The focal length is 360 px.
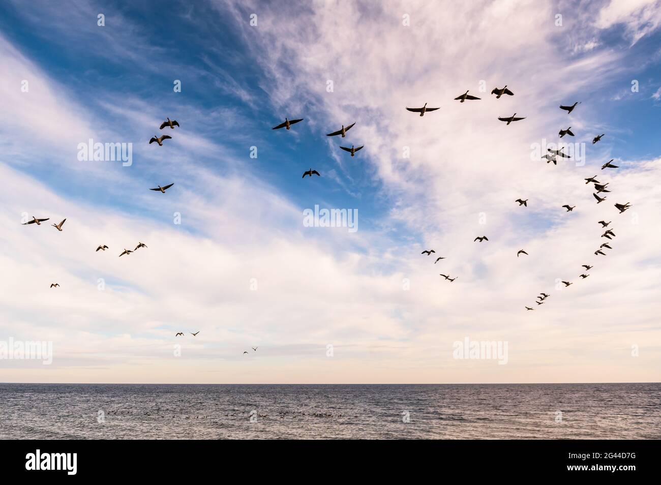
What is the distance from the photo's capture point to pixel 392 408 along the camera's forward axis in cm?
7238

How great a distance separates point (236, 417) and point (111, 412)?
1015 inches

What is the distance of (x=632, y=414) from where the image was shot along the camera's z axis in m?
60.8

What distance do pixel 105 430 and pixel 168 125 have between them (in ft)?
132

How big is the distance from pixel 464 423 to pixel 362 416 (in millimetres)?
17532

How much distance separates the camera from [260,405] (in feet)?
260

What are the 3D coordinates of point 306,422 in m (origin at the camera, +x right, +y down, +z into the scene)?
(-3.41, 25.41, 51.38)

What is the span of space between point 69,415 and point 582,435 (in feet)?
247

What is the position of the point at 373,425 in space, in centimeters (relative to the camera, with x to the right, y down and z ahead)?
(574, 2441, 4853)

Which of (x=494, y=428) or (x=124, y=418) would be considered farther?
(x=124, y=418)

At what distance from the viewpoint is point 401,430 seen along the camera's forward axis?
43219mm

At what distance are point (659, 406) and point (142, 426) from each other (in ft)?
320

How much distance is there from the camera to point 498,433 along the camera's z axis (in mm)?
39969

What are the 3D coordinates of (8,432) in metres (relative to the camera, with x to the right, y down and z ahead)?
(-38.80, 22.88, 43.78)

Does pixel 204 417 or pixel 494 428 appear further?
pixel 204 417

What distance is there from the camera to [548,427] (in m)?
44.4

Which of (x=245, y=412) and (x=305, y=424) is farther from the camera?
(x=245, y=412)

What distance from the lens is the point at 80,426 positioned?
47.2 meters

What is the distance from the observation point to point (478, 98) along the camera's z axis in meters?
21.7

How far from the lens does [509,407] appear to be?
71000 millimetres

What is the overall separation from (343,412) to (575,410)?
140 feet
